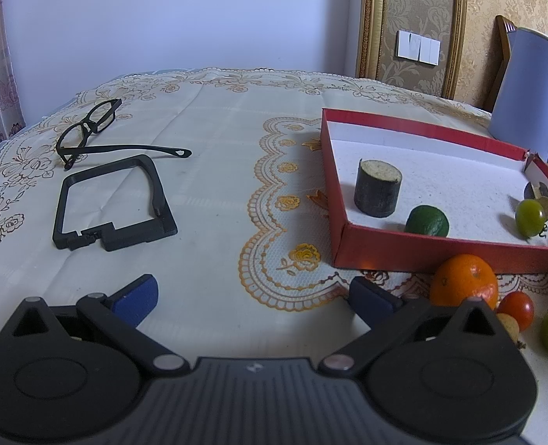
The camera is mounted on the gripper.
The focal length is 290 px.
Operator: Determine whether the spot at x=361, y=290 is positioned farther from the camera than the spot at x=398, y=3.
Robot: no
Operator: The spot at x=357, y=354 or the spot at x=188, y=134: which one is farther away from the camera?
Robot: the spot at x=188, y=134
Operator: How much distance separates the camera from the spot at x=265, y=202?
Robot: 21.3 cm
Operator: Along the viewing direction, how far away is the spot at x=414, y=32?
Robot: 68.7 cm
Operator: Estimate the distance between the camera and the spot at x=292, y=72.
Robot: 56.4 cm
